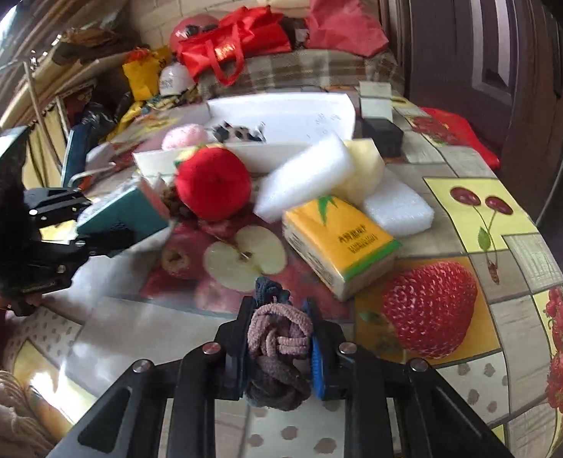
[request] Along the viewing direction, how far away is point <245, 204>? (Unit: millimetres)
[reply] 231 mm
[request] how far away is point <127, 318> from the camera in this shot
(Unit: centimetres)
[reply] 14 cm
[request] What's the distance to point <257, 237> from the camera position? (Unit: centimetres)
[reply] 20 cm
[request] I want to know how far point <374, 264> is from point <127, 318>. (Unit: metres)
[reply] 0.18 m
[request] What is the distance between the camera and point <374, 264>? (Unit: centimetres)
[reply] 13 cm
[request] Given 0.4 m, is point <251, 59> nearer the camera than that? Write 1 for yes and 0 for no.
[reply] 0
